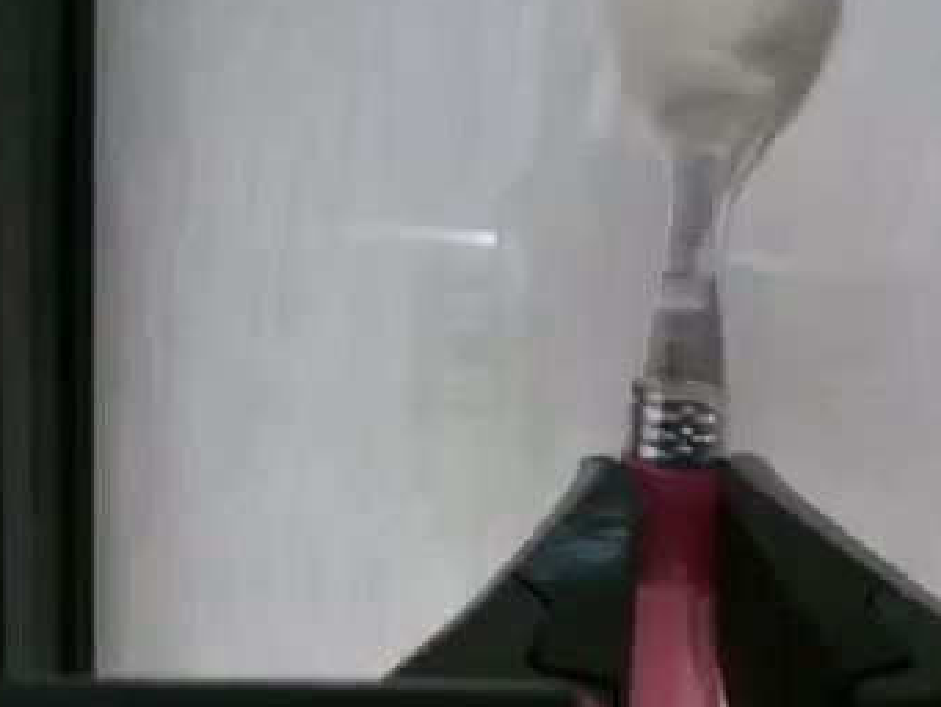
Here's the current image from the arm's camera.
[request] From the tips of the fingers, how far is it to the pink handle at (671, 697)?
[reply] About 2.2 cm.
